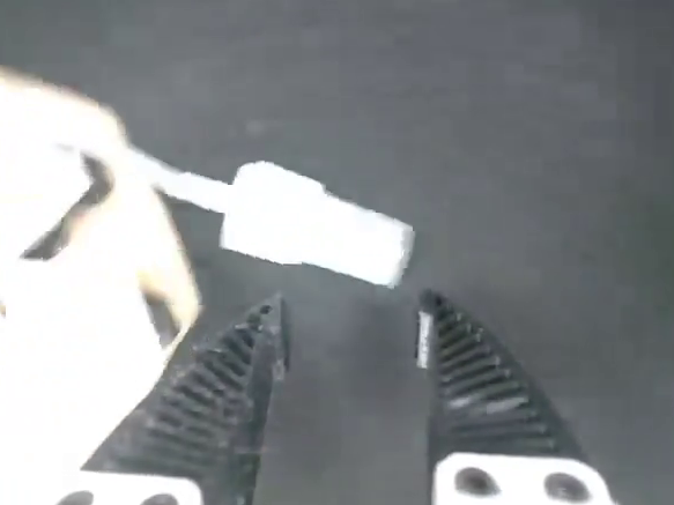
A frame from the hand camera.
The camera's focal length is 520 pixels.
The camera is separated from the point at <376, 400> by 6.9in.
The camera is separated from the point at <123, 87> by 5.3in.
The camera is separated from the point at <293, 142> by 5.3in.
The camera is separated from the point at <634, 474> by 7.0in.
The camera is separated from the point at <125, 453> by 3.3in.
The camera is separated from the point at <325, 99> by 5.1in.
